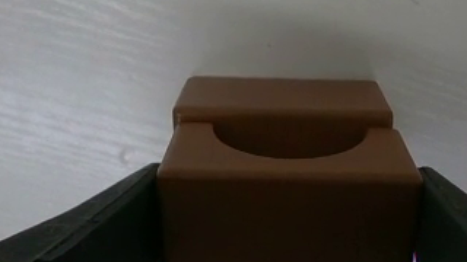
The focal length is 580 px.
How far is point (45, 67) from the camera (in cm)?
17.5
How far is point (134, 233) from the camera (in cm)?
12.1
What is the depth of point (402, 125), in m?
0.19
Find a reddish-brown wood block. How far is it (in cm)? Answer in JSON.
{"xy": [289, 213], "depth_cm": 12.7}
